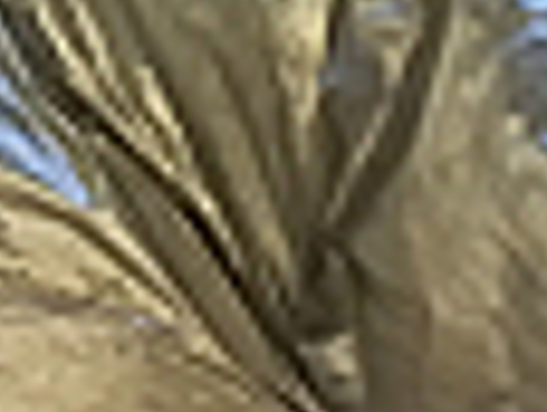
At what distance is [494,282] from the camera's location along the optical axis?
0.128 meters

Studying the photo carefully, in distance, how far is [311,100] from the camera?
13.6cm

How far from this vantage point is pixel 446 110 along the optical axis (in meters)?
0.128

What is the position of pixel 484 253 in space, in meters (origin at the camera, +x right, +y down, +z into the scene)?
(0.031, 0.007, 0.128)

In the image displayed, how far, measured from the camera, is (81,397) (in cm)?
14.7

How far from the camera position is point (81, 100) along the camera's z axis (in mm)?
148

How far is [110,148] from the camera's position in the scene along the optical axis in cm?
14.6

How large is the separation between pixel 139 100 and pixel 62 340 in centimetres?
4.0

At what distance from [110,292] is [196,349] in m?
0.017

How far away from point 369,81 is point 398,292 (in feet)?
0.107

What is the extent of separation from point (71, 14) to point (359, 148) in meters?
0.055

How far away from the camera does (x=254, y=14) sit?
0.137 metres

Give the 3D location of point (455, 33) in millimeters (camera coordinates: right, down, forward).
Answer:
(27, -26, 126)

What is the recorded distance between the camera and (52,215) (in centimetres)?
14.5

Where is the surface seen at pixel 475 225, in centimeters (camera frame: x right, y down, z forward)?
(3.0, 0.3, 12.7)

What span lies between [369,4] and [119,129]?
46 mm

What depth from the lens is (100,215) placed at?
145 millimetres

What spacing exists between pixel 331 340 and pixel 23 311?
49mm
